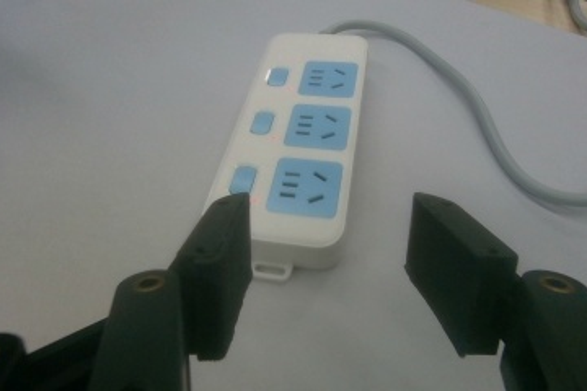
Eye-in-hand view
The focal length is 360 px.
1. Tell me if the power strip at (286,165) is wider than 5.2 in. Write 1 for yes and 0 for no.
0
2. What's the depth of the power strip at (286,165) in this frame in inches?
7.4 in
